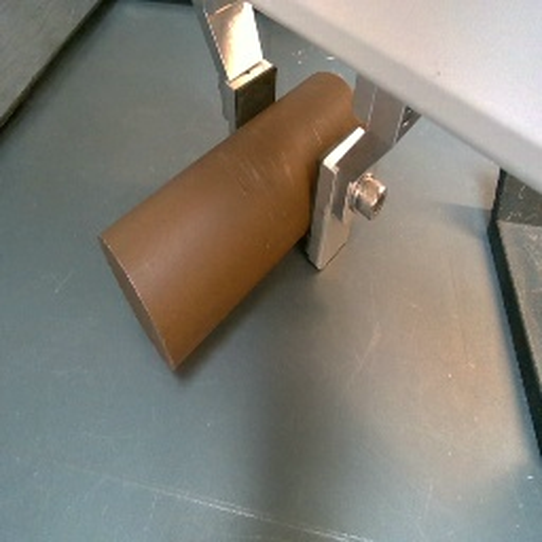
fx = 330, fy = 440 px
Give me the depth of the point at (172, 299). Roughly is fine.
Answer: 4 in.
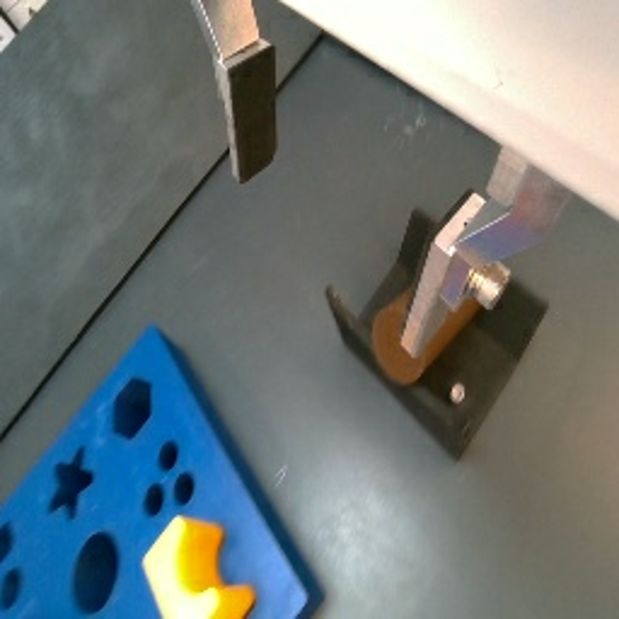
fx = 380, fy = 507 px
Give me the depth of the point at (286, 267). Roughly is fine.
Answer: 16 in.
